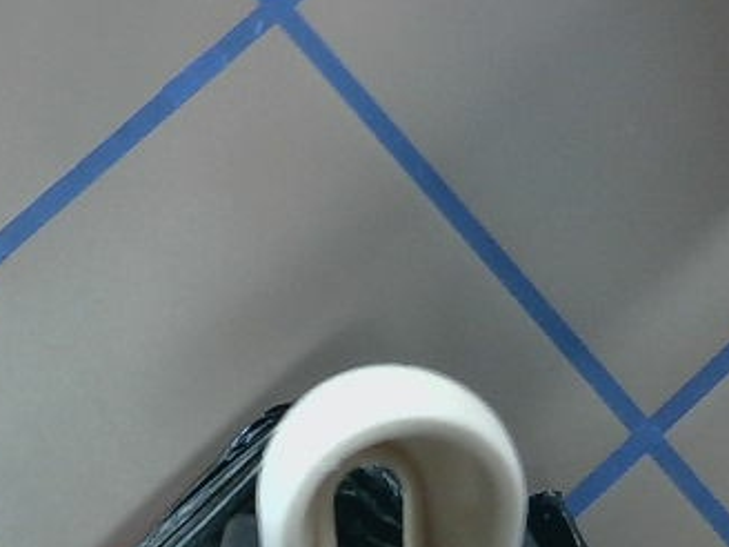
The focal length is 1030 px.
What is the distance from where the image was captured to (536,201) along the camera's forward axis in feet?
1.436

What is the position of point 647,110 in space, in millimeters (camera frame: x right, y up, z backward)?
(120, 69, -453)

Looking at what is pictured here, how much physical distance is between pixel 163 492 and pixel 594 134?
233mm

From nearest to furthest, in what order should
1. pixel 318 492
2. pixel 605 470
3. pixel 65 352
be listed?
pixel 318 492 < pixel 65 352 < pixel 605 470

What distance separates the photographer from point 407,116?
0.433 m

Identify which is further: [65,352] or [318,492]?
[65,352]

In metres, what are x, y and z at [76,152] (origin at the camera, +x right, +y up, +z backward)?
(-0.113, 0.048, -0.403)

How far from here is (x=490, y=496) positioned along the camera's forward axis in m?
0.132

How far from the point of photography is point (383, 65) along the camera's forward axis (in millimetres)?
434

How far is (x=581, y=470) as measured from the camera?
422 mm

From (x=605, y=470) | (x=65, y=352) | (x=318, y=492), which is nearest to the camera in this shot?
(x=318, y=492)

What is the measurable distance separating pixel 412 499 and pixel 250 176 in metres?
0.287

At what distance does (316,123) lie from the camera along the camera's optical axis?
425 millimetres

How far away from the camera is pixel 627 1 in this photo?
0.459 metres

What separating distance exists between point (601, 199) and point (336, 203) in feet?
0.369

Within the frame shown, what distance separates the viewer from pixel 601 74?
45.2 centimetres

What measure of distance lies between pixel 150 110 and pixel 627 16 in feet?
0.682

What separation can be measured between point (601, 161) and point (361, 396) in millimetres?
336

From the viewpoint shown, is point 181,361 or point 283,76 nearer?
point 181,361

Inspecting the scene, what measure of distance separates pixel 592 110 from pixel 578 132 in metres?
0.012

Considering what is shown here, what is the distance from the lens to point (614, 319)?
1.429 ft

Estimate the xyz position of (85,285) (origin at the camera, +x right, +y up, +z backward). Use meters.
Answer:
(-0.109, -0.005, -0.396)

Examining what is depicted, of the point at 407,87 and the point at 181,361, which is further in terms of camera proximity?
the point at 407,87
